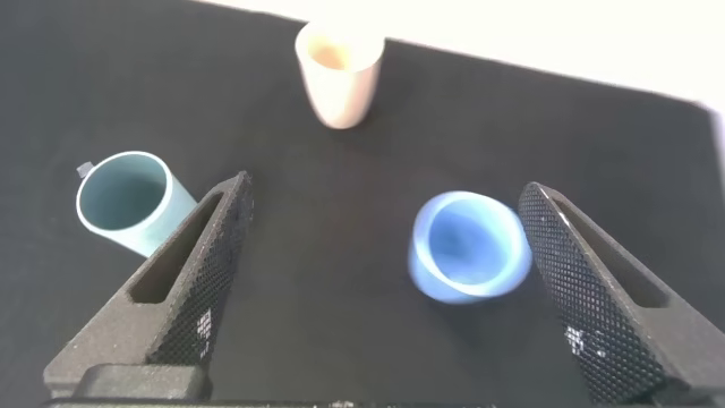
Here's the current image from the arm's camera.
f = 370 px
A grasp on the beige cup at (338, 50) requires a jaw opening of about 7.5 cm.
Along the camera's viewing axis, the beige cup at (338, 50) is 38.4 cm out.
